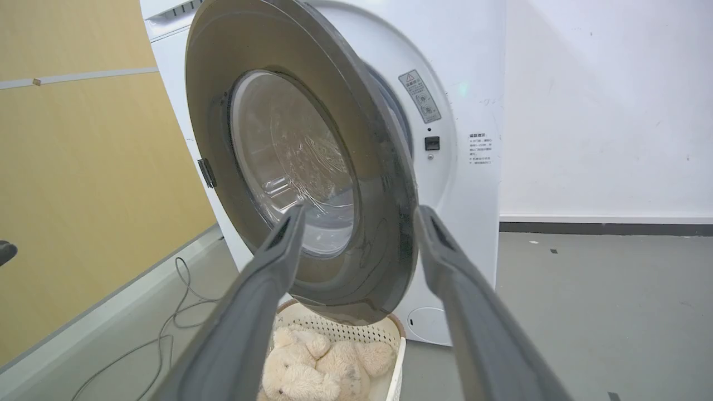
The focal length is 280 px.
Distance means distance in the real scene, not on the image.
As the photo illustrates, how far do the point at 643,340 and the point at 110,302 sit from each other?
1.48 m

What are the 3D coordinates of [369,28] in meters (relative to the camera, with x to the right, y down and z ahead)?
(0.019, -0.241, 0.377)

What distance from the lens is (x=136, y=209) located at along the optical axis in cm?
94.2

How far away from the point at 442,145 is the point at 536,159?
571 mm

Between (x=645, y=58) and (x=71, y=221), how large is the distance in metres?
1.64

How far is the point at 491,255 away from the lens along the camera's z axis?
452 millimetres

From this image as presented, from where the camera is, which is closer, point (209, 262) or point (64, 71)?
point (64, 71)

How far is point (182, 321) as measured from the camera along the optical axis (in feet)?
2.71

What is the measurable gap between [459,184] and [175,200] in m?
1.10

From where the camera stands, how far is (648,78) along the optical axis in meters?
0.65

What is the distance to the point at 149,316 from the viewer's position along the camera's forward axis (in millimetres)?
874

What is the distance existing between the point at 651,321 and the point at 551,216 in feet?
1.21

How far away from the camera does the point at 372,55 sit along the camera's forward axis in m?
0.39

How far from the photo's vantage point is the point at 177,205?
1.08 m

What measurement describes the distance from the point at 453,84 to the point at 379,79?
0.355ft

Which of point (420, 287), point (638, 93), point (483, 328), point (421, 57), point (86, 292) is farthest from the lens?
point (86, 292)

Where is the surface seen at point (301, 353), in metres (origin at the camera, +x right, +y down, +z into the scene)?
(-0.103, 0.291, 0.508)

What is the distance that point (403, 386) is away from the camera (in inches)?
21.50

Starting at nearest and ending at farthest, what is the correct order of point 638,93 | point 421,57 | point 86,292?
point 421,57
point 638,93
point 86,292

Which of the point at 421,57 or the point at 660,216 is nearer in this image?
the point at 421,57

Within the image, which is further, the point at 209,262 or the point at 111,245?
the point at 209,262

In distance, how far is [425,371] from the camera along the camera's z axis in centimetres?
56.9

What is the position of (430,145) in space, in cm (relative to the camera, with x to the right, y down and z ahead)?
(11.6, -8.3, 42.2)
